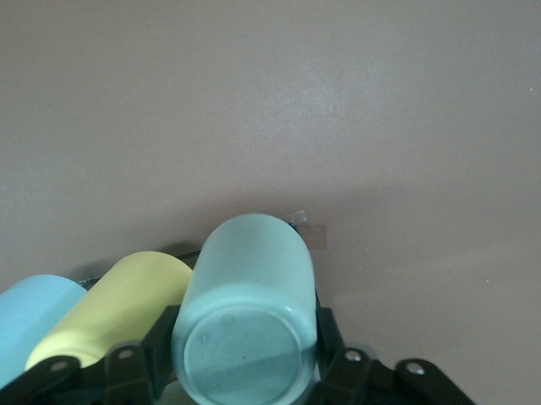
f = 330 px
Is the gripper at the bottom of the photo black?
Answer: Yes, it is black.
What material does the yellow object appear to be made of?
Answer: The yellow object appears to be made of plastic.
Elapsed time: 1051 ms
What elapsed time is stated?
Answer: 1051 ms
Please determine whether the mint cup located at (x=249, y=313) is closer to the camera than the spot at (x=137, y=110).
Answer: yes
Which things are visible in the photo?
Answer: Three cups, a black gripper and a plain grey surface.
